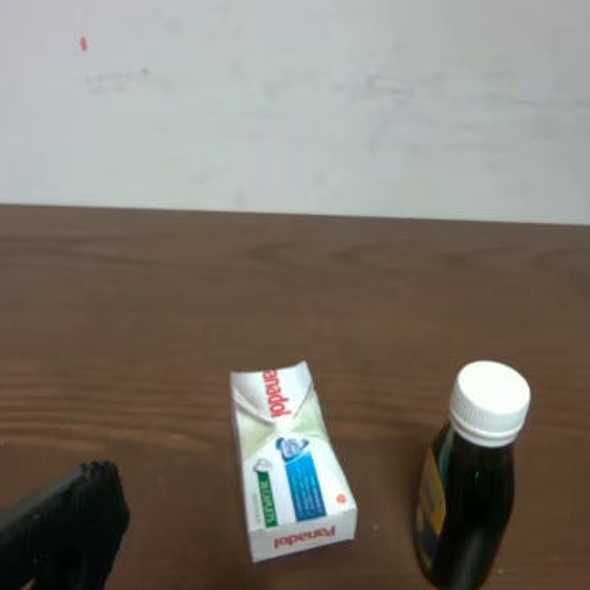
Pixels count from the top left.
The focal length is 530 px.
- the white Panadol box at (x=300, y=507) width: 4.7cm.
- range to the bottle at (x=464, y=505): 22.1cm.
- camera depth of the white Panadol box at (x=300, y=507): 24.8cm.
